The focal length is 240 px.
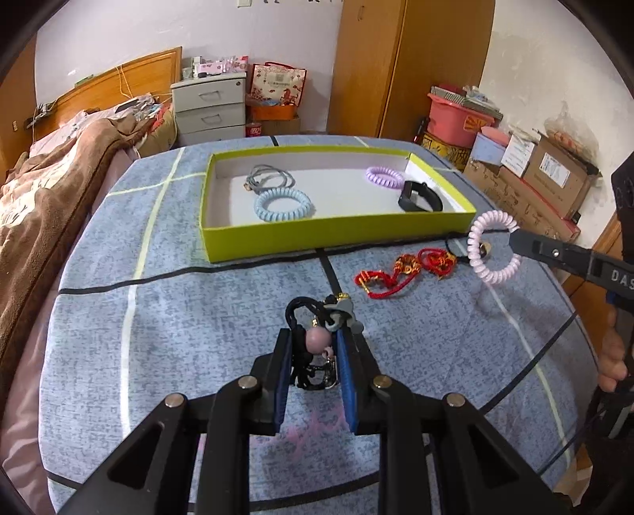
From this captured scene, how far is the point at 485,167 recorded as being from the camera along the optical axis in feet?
1.90

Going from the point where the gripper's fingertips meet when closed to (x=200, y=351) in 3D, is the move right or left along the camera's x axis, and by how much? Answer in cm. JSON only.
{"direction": "left", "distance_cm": 6.9}

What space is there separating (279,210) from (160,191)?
159mm

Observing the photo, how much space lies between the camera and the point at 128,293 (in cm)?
14.8

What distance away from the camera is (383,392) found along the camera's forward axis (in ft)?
0.23

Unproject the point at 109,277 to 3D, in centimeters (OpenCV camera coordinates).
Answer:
(-17.3, 0.4, 15.4)

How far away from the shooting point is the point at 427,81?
2.511 feet

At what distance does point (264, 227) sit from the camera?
165mm

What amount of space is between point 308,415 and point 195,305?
3.99 inches

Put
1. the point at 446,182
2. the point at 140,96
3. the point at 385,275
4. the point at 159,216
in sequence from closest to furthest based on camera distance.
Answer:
the point at 385,275
the point at 159,216
the point at 446,182
the point at 140,96

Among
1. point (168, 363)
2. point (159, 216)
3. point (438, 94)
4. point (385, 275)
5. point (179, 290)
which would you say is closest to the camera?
point (168, 363)

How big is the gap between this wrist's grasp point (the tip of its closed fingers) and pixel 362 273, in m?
0.07

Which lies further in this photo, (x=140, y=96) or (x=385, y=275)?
(x=140, y=96)

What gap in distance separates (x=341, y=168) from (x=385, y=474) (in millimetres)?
320

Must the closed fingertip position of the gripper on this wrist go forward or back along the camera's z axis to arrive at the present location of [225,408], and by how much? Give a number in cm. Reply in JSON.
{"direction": "back", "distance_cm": 6.9}

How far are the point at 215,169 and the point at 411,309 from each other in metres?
0.25

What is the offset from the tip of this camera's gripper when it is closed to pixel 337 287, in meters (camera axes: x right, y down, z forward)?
(0.017, -0.024, 0.047)

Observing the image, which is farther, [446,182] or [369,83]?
[369,83]

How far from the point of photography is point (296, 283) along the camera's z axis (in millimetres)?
175

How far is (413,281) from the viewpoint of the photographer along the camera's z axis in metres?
0.19

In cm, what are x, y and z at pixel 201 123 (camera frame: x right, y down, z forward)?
(-59.2, -78.8, 100.7)

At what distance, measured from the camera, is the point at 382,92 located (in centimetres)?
83.8

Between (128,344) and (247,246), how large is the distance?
11.3 centimetres

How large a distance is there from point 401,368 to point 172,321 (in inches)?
5.96

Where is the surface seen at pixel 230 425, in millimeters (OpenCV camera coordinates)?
(-23, 43, 56)

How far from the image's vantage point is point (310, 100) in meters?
1.44

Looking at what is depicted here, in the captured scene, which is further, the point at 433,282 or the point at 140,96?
the point at 140,96
